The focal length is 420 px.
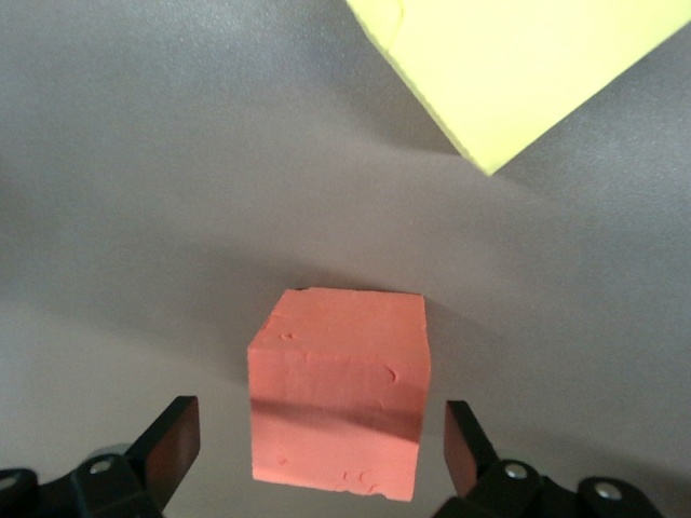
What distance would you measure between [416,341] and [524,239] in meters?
0.067

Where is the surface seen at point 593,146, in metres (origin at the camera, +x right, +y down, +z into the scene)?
(0.094, -0.045, 0.159)

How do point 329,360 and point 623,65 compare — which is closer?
point 623,65

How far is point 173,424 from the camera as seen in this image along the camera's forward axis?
0.129 meters

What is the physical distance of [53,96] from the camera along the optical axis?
181 millimetres

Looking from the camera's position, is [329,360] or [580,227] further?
[580,227]

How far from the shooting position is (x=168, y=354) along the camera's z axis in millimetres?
218

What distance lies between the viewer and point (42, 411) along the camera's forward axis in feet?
0.799

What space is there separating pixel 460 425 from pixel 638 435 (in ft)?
0.414

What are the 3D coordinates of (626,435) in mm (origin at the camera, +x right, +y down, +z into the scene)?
(133, 82, 198)

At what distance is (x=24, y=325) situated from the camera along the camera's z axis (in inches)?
8.82

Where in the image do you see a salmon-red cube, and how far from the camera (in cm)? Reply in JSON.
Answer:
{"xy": [340, 395], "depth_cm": 14.1}

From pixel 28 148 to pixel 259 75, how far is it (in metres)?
0.116

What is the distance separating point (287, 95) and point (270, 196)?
0.042 meters

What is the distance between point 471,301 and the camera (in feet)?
0.612

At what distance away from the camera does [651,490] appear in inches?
8.13

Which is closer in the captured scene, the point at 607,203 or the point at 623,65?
the point at 623,65

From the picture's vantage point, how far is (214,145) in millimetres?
179

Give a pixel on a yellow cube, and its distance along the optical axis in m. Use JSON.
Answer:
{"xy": [517, 64], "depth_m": 0.102}
